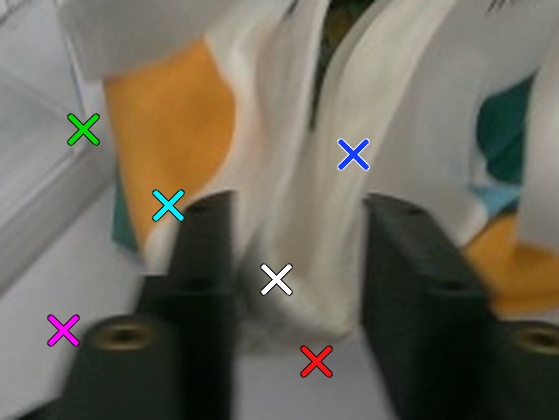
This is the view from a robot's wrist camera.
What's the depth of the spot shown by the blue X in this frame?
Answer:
121 millimetres
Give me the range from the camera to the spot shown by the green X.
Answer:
267 millimetres
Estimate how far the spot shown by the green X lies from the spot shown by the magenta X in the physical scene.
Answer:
94 millimetres
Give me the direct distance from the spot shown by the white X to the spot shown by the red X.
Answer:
120 millimetres
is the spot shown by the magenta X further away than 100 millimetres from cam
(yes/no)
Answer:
yes
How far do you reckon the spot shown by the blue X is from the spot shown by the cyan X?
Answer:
52 millimetres
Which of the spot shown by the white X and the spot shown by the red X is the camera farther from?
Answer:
the spot shown by the red X
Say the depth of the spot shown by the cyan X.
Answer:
150 millimetres
